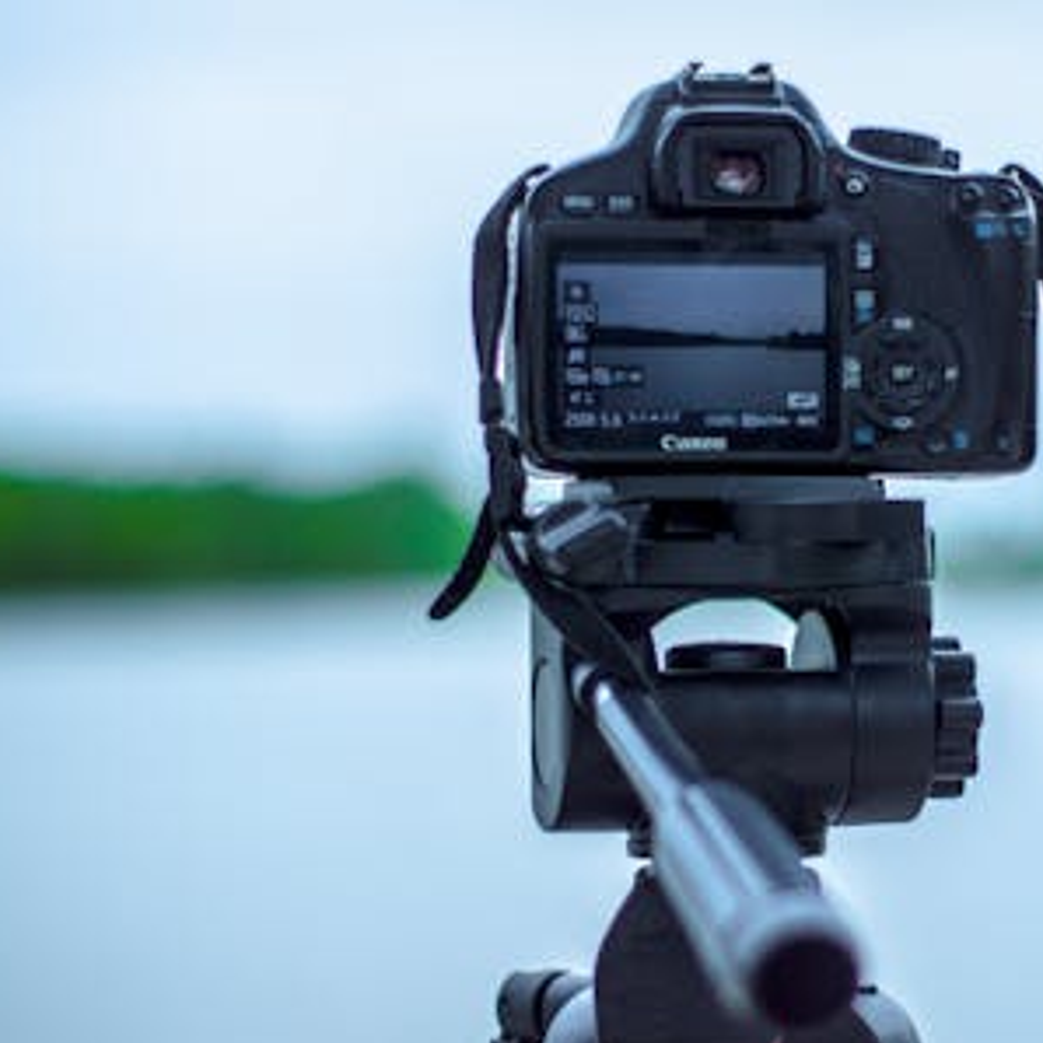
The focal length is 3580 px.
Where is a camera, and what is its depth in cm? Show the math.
Pixel: (775, 299)
Edge pixels: (516, 285), (1034, 313)
Span in the image = √((1034 − 516)² + (313 − 285)²) = 519 px
Actual span ≈ 13.0 cm
Depth = focal length × actual span ÷ span in the image = 3580 × 13.0 ÷ 519 = 89.7 cm
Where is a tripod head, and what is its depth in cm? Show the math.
Pixel: (757, 698)
Edge pixels: (537, 565), (978, 708)
Span in the image = √((978 − 537)² + (708 − 565)²) = 464 px
Actual span ≈ 11.6 cm
Depth = focal length × actual span ÷ span in the image = 3580 × 11.6 ÷ 464 = 89.5 cm
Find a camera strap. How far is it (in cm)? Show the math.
Pixel: (512, 467)
Edge pixels: (484, 215), (575, 649)
Span in the image = √((575 − 484)² + (649 − 215)²) = 443 px
Actual span ≈ 10.9 cm
Depth = focal length × actual span ÷ span in the image = 3580 × 10.9 ÷ 443 = 88.1 cm
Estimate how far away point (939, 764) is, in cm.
90.8
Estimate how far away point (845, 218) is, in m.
0.908
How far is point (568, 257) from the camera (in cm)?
89.3
